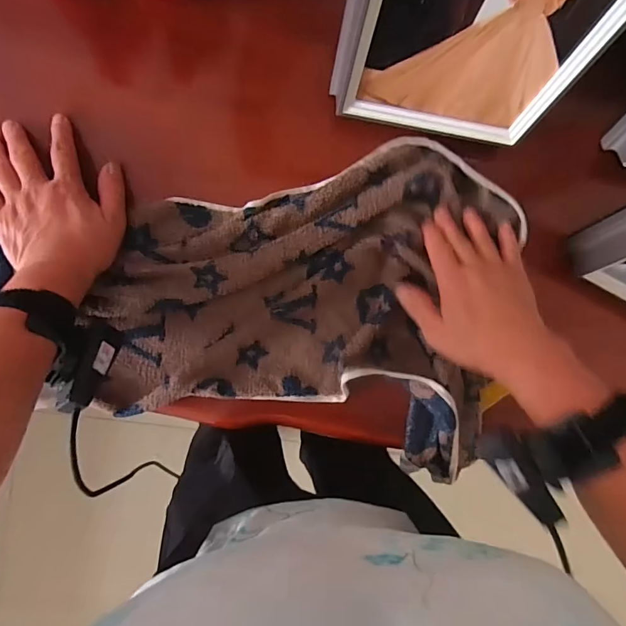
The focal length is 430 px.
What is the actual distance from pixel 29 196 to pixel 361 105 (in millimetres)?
281

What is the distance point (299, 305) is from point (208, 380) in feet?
0.344

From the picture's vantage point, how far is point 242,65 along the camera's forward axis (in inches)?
19.28

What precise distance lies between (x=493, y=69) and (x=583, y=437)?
0.867ft

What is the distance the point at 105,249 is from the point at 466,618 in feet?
1.118

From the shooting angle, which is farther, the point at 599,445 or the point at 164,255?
the point at 164,255

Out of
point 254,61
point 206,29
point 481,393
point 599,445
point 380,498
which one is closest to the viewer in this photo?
point 599,445

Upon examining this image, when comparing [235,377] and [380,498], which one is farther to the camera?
[380,498]

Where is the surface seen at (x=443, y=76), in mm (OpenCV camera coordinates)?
(101, -183, 325)

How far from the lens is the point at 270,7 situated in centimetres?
46.9

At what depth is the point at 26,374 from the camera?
0.898 feet

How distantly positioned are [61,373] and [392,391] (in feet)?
0.948

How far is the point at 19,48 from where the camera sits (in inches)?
16.13

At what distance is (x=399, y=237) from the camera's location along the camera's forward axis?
1.237 feet

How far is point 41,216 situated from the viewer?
1.100 feet

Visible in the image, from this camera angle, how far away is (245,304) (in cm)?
38.8

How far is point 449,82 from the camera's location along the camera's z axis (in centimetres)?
33.0

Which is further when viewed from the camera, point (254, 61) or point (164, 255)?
point (254, 61)

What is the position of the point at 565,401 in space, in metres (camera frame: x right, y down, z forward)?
(0.162, 0.057, 0.277)

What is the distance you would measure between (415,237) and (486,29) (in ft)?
0.516

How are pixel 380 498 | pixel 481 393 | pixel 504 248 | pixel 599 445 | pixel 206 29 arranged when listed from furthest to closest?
pixel 380 498 > pixel 206 29 > pixel 481 393 > pixel 504 248 > pixel 599 445

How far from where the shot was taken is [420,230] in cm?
38.3

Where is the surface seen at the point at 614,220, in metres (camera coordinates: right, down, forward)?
(0.249, -0.076, 0.351)
